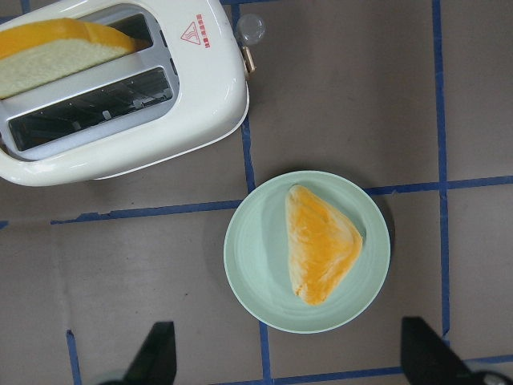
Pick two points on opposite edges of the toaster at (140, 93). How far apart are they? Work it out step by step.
Real span ≈ 17.6 cm
Edge pixels: (22, 93), (248, 93)
Span in the image = 248 − 22 = 226 px
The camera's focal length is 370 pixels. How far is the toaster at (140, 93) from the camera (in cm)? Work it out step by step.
Depth = focal length × real span ÷ span in the image = 370 × 17.6 ÷ 226 = 28.8 cm
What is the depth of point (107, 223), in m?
0.46
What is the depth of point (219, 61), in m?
0.28
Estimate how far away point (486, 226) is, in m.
0.47
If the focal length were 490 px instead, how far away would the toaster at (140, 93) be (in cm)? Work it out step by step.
Depth = focal length × real span ÷ span in the image = 490 × 17.6 ÷ 226 = 38.2 cm
